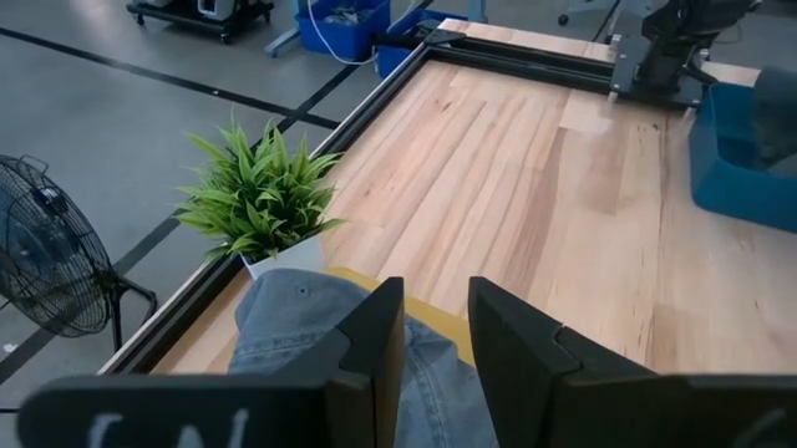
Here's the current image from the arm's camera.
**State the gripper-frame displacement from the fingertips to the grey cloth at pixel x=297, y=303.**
0.075m to the left, 0.073m down, 0.121m forward

